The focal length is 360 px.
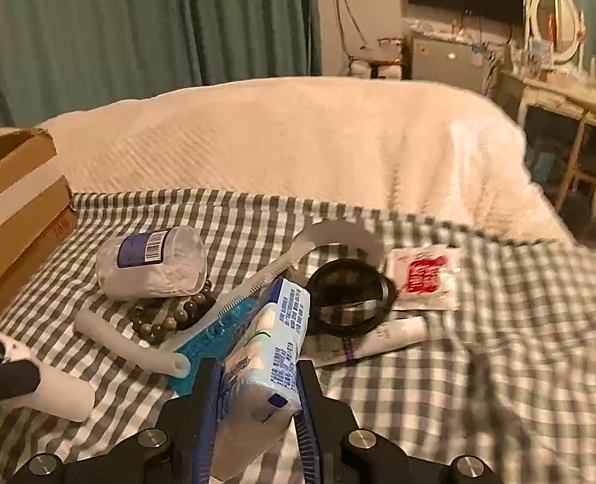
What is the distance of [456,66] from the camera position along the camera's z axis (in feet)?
5.23

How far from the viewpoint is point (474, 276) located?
0.30 metres

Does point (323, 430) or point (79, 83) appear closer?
point (323, 430)

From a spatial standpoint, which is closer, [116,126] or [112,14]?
[116,126]

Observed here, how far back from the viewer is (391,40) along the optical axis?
5.931ft

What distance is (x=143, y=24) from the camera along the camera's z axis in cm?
166.3

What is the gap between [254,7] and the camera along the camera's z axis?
1.96 metres

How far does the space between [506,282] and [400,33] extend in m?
2.05

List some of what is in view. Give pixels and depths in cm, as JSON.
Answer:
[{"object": "checked cloth", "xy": [492, 381], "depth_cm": 19.4}, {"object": "white tube", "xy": [375, 340], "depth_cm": 25.0}, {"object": "white curved strip", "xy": [336, 234], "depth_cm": 34.1}, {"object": "black round lens", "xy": [348, 296], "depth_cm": 25.9}, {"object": "cream bedspread", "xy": [286, 146], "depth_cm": 46.9}]

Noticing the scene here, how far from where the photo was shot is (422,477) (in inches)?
2.50

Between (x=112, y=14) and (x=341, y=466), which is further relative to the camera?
(x=112, y=14)

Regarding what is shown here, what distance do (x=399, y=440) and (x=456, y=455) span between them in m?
0.04

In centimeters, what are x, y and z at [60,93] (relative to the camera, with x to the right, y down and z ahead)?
(-95.8, -65.3, 118.2)

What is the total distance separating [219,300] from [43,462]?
23.6 cm

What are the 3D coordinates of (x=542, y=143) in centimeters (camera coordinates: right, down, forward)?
(133.8, -55.7, 159.3)

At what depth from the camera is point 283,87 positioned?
1.935ft

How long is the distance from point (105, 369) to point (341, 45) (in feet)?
7.26

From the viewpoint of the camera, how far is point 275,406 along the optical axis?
0.315ft
